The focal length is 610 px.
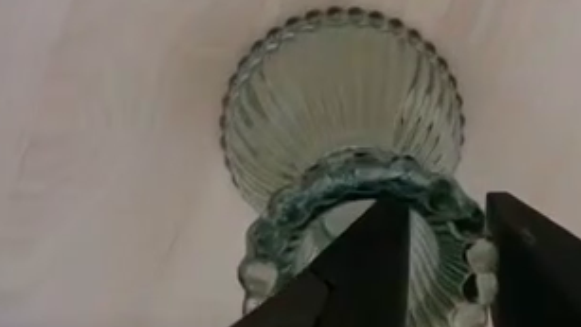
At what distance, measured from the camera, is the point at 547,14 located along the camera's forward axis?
157mm

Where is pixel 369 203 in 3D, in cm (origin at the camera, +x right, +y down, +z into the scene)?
(1.4, 0.7, 10.9)

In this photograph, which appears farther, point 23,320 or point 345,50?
point 23,320

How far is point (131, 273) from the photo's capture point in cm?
18.8

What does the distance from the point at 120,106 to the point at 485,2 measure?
0.334 feet

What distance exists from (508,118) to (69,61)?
0.392 ft

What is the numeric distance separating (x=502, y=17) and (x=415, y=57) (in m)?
0.027

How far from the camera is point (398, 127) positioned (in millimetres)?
152

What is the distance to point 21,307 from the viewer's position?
0.630ft

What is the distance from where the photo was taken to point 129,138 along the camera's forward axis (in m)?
0.174

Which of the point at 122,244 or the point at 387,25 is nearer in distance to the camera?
the point at 387,25

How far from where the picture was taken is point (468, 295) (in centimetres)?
9.9

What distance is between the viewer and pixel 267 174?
0.526 ft

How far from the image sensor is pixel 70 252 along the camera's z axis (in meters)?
0.186

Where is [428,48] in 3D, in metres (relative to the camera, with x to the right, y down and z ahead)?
(0.037, -0.031, 0.160)

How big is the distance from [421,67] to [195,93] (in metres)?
0.061
